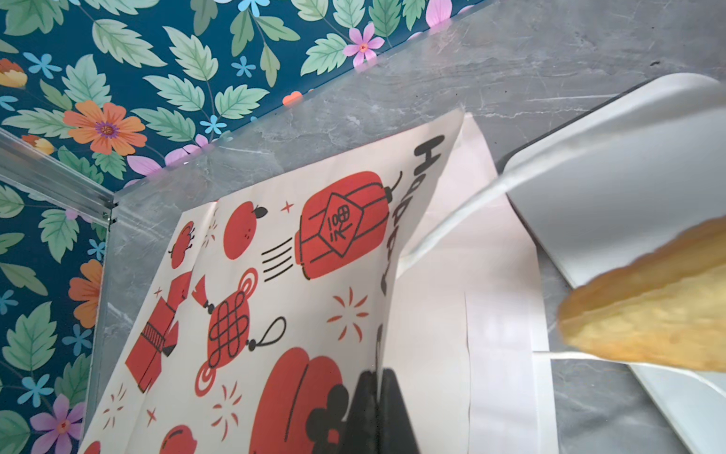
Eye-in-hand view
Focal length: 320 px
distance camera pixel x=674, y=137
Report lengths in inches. Somewhere near 10.6 inches.
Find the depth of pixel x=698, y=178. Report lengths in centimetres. The camera is 25.2 centimetres from pixel x=698, y=178.
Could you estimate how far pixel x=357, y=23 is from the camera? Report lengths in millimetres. Its depth is about 433 millimetres.
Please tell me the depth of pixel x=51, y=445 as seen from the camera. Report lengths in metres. 0.381 metres.
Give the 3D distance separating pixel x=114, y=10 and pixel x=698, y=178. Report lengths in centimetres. 59.8 centimetres or so.
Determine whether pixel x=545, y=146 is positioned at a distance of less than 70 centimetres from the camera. yep
